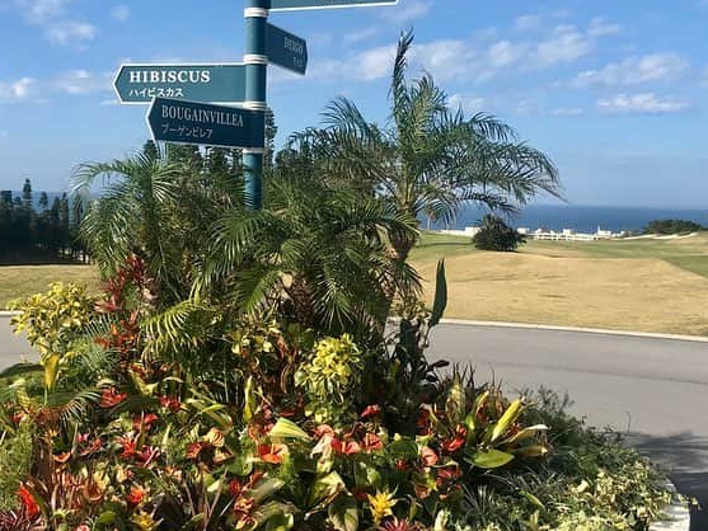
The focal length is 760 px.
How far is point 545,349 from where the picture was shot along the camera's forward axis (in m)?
12.9

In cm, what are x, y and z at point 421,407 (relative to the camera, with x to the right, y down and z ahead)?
(44, 95, 518)

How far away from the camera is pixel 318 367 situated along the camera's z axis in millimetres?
4563

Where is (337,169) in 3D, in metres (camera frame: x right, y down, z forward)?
(-0.13, -0.74, 5.94)

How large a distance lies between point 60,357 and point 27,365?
0.70 m

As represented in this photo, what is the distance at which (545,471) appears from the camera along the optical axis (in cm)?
494

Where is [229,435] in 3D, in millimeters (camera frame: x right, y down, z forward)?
(-739, 1006, 4454)

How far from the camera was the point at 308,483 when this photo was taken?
4.06 meters

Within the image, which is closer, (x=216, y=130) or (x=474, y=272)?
(x=216, y=130)

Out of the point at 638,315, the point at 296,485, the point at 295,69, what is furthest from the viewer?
the point at 638,315

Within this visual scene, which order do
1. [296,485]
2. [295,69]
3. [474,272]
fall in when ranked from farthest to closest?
[474,272] → [295,69] → [296,485]

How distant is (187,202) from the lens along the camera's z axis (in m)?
5.11

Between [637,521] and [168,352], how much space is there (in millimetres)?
2994

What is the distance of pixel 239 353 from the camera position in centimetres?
494

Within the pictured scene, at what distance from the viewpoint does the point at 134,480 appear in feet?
13.0

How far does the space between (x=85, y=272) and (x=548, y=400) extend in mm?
10908

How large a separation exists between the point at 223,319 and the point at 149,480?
1.29 m

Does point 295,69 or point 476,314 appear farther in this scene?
point 476,314

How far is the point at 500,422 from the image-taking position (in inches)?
191

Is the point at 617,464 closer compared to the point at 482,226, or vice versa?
the point at 617,464

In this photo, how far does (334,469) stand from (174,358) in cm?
148

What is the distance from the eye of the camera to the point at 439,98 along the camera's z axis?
581 cm

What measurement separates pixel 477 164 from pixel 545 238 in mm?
77281
